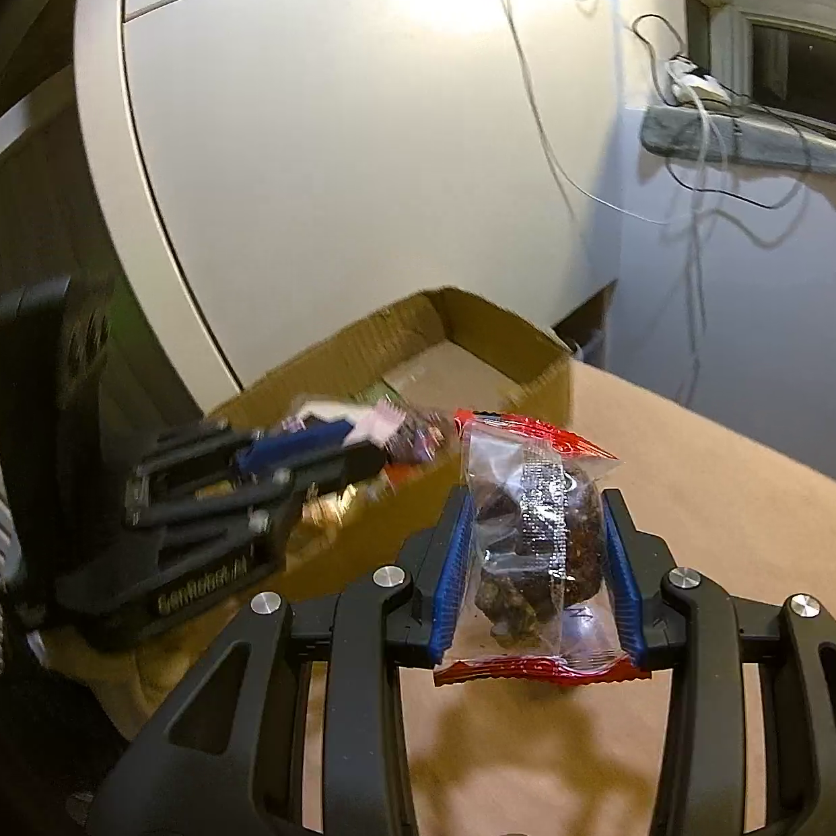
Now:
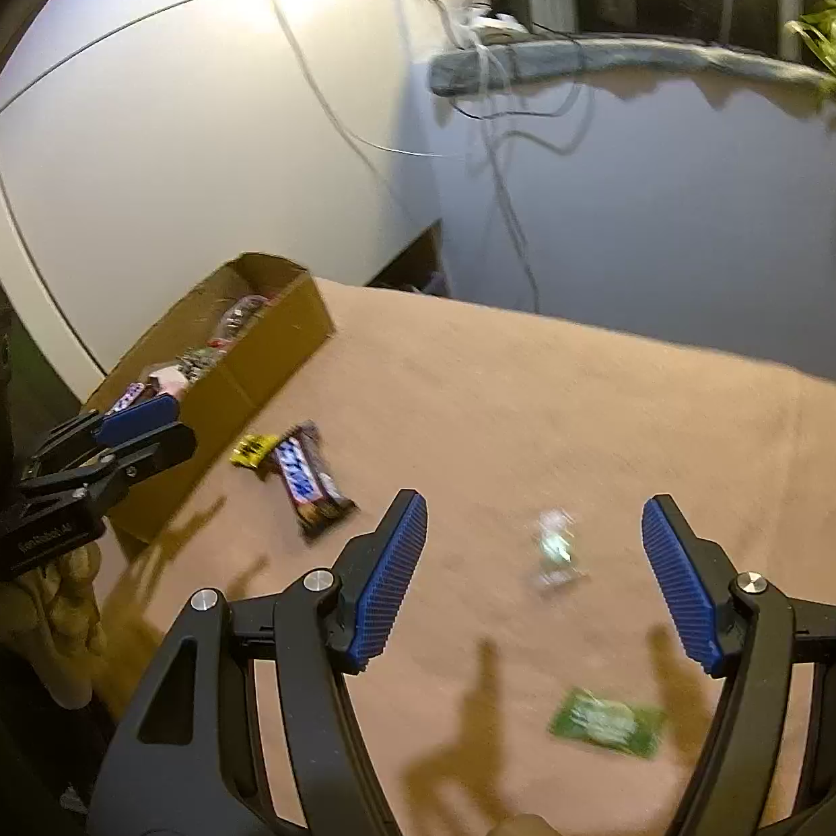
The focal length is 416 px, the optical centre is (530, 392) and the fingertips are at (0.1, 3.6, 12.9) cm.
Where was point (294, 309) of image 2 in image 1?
[548, 396]
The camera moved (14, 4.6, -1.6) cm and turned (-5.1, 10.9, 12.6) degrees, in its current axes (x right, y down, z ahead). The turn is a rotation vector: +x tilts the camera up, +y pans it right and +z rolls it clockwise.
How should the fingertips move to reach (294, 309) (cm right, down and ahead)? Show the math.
Match in image 1: (548, 396)
Lens distortion: too large to triangulate
Estimated depth ≈ 27.7 cm
Right of the camera ≈ -18.1 cm
Down from the camera ≈ -6.4 cm
Offset = (right, down, depth) - fingertips = (-18.1, -6.4, 27.7) - (0.1, 3.6, 12.9) = (-18.2, -10.0, 14.8) cm
Between the fingers? no
